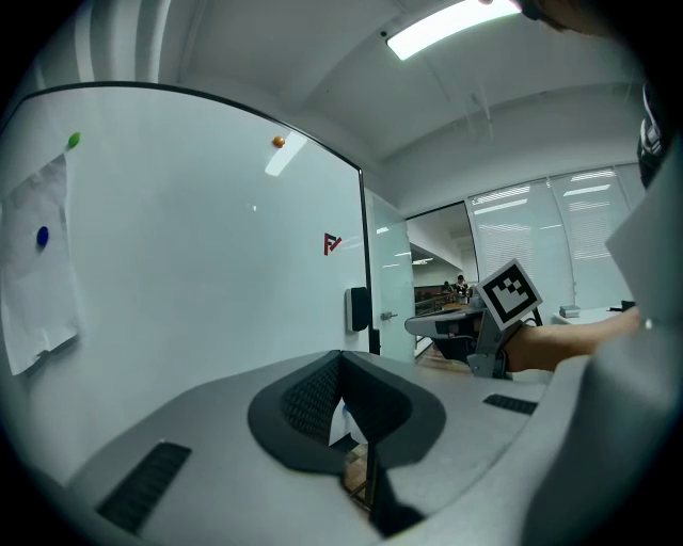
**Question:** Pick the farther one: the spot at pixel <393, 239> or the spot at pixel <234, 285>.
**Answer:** spot at pixel <393, 239>

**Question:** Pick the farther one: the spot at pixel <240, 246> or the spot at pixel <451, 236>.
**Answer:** spot at pixel <451, 236>

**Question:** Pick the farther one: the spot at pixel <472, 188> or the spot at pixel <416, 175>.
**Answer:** spot at pixel <416, 175>

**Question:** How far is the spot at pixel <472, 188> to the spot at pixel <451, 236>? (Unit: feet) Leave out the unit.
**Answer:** 2.4

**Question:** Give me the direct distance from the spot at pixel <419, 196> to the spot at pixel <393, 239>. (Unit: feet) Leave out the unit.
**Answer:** 2.9

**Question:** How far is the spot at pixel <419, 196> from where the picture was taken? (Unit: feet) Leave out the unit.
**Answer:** 7.2

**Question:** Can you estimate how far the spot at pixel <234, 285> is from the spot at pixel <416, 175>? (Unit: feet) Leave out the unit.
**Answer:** 9.3

